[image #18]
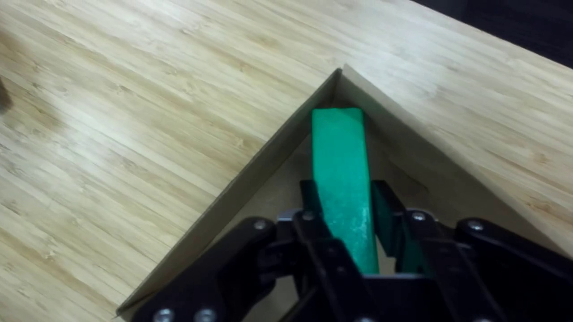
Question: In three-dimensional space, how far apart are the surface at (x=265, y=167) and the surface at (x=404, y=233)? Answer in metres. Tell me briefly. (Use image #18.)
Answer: 0.102 meters or so.

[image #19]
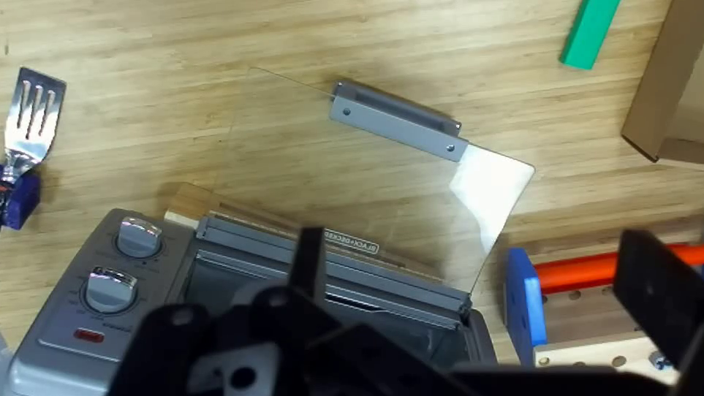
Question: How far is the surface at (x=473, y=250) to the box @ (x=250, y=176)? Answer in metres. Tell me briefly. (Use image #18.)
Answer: It's about 0.119 meters.

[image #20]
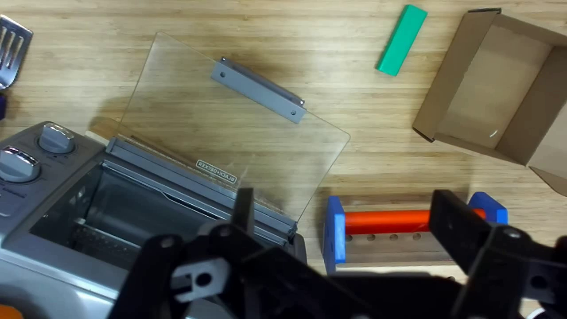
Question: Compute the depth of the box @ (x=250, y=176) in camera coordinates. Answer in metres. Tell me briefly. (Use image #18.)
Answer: Depth: 0.194 meters.

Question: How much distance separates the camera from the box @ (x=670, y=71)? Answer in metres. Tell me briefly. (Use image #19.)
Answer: Depth: 0.491 meters.

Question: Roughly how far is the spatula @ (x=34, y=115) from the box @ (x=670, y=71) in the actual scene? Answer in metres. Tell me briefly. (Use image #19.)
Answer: Looks like 0.621 meters.

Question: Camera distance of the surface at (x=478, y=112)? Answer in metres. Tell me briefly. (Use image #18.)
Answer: About 0.230 meters.

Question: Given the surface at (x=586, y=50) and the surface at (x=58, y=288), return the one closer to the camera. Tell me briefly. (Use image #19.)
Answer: The surface at (x=58, y=288) is closer.

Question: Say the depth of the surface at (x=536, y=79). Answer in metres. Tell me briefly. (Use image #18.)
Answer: Around 0.229 meters.

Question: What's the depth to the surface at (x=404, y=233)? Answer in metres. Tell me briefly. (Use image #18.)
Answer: Depth: 0.123 meters.

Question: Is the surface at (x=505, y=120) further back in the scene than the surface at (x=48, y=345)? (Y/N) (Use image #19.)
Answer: Y.

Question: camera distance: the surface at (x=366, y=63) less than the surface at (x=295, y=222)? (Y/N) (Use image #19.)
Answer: Y.

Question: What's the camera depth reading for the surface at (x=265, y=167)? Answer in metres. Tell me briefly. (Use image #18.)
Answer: About 0.205 meters from the camera.

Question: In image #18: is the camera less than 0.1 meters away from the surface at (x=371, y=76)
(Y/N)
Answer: N.

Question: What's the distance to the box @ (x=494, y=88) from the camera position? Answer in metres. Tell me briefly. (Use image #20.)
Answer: Maybe 0.495 meters.

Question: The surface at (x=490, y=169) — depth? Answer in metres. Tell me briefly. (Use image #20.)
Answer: It's roughly 0.546 meters from the lens.

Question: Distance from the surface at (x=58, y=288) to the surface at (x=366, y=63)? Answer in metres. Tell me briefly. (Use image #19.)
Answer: Around 0.332 meters.

